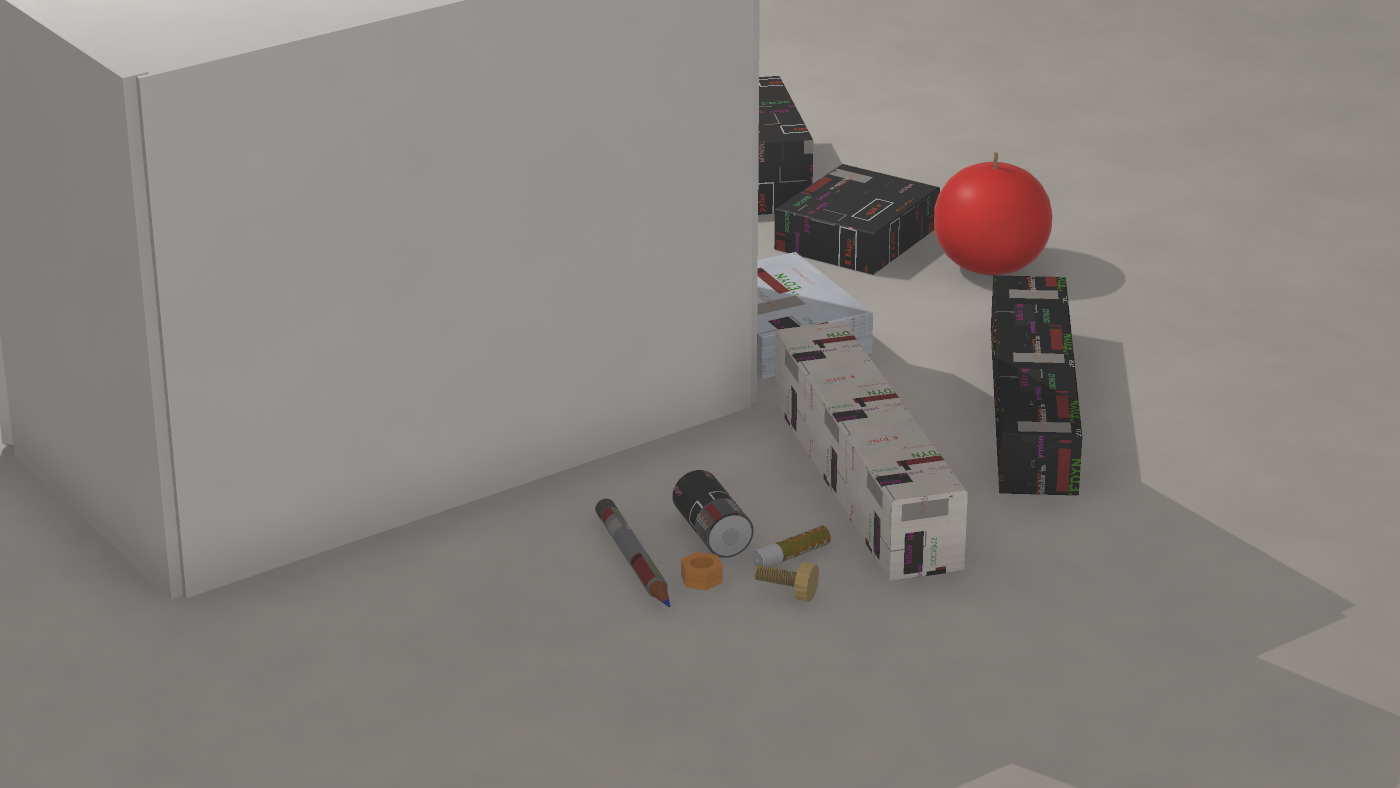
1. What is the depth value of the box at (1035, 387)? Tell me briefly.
That's 1.69m.
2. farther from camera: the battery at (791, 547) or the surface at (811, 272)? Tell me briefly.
The surface at (811, 272), I'd say.
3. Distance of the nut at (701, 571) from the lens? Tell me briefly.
Approximately 1.57m.
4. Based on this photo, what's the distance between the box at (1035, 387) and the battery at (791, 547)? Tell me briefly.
Somewhere around 0.19m.
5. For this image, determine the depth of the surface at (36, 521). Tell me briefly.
Maybe 1.63m.
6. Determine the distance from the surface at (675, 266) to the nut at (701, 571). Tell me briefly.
Close to 0.19m.
